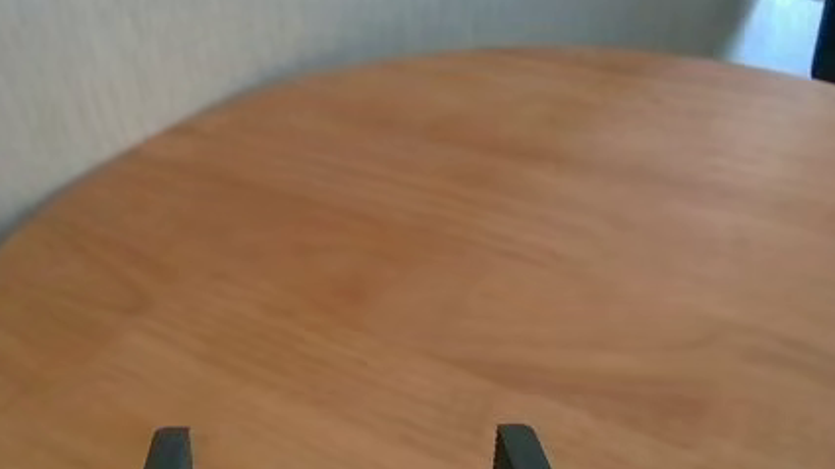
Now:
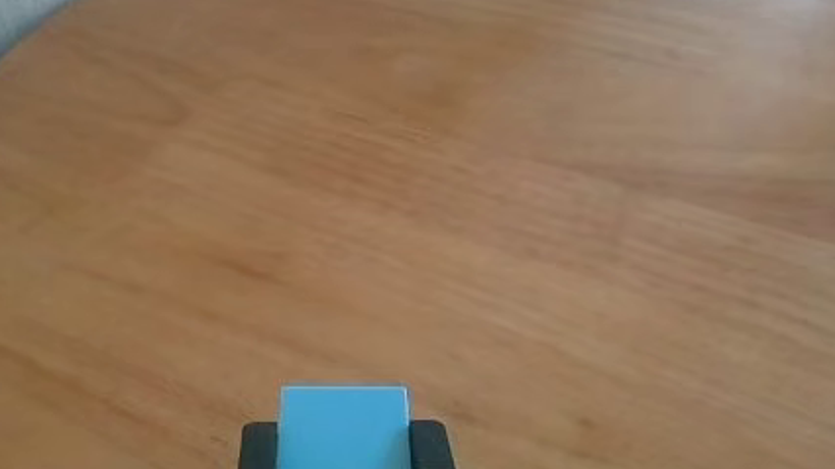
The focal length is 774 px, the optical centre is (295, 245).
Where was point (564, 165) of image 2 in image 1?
[447, 360]
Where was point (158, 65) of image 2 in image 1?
[128, 255]
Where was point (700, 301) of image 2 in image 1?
out of view
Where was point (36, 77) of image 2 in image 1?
[27, 263]
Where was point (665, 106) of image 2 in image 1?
[540, 306]
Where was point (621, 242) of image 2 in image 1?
[483, 434]
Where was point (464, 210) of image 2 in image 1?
[359, 401]
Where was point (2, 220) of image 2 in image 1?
out of view
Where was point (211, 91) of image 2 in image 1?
[168, 281]
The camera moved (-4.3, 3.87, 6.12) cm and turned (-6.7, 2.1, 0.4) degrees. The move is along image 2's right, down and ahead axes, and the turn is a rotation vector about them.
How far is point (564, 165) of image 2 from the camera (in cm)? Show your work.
Match in image 1: (447, 360)
Lens distortion: small
With the camera's turn undone = (447, 360) rotated by (6.7, -2.1, -0.4) degrees = (417, 267)
Parallax in x = 417 − 564 = -147 px
Pixels from centre = 417 − 295 = 122 px
Depth = (focal length × move right − pixels from centre × move ahead) / parallax = (774 × (-4.3) − 122 × 6.12) / (-147) = (-3328.2 − 746.64) / (-147) = -4074.84 / (-147) = 27.7 cm
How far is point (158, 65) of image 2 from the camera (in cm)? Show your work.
Match in image 1: (128, 255)
Lens distortion: small
With the camera's turn undone = (128, 255) rotated by (6.7, -2.1, -0.4) degrees = (97, 165)
Parallax in y = 165 − 65 = 100 px
Pixels from centre = 165 − 245 = -80 px
Depth = (focal length × move down − pixels from centre × move ahead) / parallax = (774 × 3.87 − (-80) × 6.12) / 100 = (2995.38 − (-489.6)) / 100 = 3484.98 / 100 = 34.8 cm
